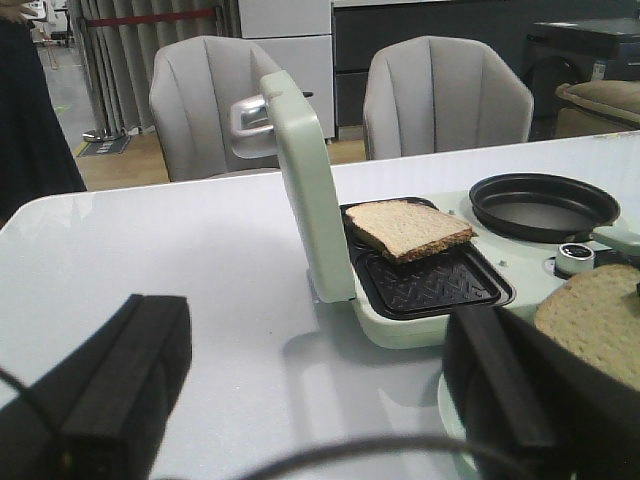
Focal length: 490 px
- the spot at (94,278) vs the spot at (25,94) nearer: the spot at (94,278)
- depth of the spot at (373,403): 42.4 centimetres
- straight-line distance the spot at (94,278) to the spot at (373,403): 39.9 centimetres
